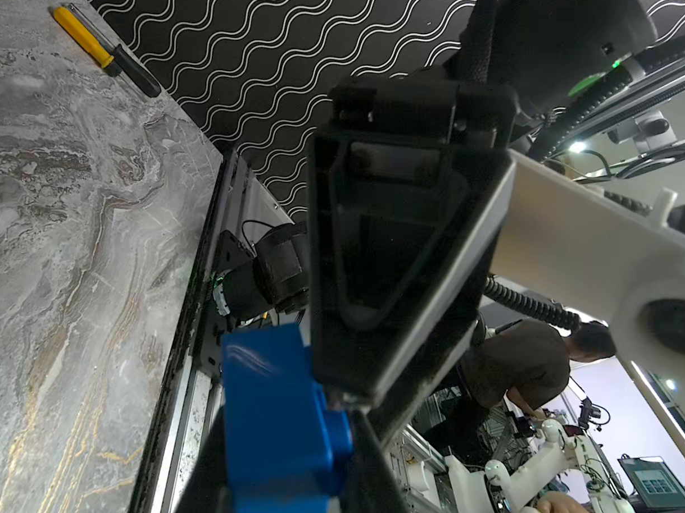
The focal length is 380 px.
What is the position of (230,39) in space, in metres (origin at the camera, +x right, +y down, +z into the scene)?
(-0.176, -0.320, 0.545)

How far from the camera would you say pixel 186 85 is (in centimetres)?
59.1

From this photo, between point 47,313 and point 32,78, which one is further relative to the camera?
point 32,78

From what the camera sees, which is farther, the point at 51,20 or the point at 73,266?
the point at 51,20

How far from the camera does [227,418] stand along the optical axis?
9.1 cm

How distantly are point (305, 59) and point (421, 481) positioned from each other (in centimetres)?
67.8

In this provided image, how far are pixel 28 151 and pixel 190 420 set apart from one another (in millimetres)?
280

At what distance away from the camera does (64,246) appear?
30.5 centimetres

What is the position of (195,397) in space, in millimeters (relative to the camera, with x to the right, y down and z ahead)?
(-152, 134, 386)

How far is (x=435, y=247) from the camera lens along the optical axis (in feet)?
0.373

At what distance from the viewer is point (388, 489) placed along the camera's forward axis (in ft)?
0.240

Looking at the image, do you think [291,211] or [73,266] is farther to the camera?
[291,211]

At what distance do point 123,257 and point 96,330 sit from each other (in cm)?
8.0

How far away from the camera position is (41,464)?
24.2 centimetres

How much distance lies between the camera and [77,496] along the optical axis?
25.7 cm

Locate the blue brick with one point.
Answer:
(273,422)

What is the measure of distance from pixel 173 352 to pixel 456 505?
2.478ft

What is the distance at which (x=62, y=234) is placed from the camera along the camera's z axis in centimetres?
30.8
